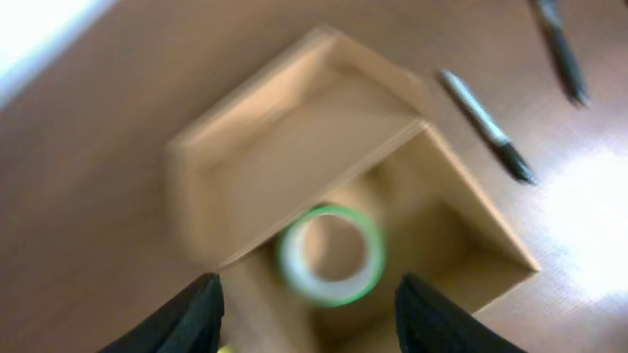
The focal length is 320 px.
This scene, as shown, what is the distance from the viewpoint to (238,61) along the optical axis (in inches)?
14.31

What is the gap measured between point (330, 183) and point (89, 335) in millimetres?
358

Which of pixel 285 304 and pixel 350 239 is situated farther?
pixel 350 239

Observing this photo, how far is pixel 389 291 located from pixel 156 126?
0.322 metres

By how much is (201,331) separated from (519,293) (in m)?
0.345

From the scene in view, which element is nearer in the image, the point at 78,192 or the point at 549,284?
the point at 549,284

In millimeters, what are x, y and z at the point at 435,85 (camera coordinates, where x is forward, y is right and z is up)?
(335, 127, 97)

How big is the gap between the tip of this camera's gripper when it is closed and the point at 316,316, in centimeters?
27.1

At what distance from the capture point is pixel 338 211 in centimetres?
30.6

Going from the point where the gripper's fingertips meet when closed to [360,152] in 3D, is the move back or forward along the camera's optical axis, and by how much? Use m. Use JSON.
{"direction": "forward", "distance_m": 0.157}

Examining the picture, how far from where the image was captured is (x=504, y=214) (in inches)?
12.71

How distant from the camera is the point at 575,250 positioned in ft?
1.029

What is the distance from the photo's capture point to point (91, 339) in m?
0.376

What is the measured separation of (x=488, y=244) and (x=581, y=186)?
122 millimetres

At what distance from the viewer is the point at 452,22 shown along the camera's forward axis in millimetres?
335

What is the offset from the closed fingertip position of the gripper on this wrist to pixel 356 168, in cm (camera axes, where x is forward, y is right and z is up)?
(15.1, 3.3, 4.1)

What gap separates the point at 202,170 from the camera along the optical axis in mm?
341

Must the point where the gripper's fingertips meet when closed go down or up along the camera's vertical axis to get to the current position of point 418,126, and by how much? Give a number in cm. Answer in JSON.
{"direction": "up", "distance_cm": 7.2}

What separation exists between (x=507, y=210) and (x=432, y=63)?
0.171 metres

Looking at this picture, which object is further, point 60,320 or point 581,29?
point 60,320

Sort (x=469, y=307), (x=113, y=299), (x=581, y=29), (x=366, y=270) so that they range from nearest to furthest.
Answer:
1. (x=469, y=307)
2. (x=366, y=270)
3. (x=581, y=29)
4. (x=113, y=299)

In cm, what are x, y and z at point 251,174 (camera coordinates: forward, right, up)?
(30.5, -6.1, 0.3)

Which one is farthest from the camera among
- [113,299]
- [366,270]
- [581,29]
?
[113,299]

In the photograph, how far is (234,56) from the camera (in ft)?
1.196

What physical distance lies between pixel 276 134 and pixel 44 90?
0.314 m

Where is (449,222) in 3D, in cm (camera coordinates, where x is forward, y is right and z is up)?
(32.9, 13.9, -4.6)

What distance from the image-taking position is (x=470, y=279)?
274mm
